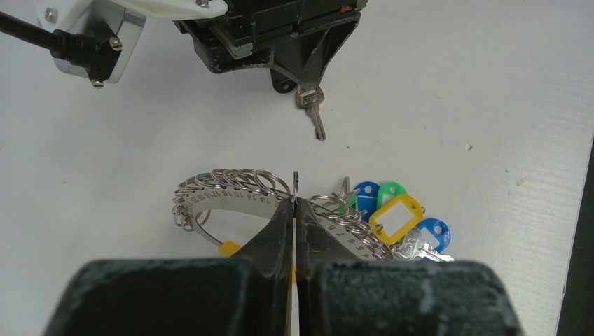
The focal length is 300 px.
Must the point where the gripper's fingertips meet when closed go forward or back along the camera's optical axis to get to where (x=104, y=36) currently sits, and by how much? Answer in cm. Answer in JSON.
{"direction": "back", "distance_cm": 2.8}

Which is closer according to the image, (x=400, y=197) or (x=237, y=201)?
(x=237, y=201)

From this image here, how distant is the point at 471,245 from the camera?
19.5 cm

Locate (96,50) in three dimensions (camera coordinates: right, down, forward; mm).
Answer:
(-83, -49, 122)

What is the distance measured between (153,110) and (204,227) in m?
0.14

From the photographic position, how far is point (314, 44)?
0.20 m

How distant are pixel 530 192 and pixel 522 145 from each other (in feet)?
0.11

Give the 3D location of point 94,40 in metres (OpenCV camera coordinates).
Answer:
(-0.083, -0.053, 0.121)

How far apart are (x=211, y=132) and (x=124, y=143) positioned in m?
0.09

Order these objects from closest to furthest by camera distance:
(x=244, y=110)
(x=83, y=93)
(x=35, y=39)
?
(x=35, y=39)
(x=244, y=110)
(x=83, y=93)

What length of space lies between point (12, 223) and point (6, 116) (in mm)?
136

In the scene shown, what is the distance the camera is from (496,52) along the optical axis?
22.9cm

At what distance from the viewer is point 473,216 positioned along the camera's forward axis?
0.656ft

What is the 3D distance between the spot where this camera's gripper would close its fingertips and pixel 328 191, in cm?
8.3

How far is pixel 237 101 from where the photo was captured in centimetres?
27.4

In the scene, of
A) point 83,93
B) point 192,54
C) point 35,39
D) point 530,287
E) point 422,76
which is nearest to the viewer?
point 35,39

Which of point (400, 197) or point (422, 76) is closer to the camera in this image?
point (400, 197)

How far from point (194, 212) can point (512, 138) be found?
21.6 cm

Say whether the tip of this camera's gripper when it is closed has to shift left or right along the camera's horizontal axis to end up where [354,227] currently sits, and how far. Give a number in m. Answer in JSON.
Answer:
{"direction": "right", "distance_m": 0.032}

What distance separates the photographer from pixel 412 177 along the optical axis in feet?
0.71

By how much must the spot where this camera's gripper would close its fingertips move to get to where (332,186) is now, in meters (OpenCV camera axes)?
(0.027, -0.005, 0.080)

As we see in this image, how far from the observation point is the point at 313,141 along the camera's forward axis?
0.24m

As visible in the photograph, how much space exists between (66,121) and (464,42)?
39.3cm

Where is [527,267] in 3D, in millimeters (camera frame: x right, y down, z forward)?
(141, 60, 185)

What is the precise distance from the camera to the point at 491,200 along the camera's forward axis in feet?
0.66

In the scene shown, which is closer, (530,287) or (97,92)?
(530,287)

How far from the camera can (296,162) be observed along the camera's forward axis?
0.24 metres
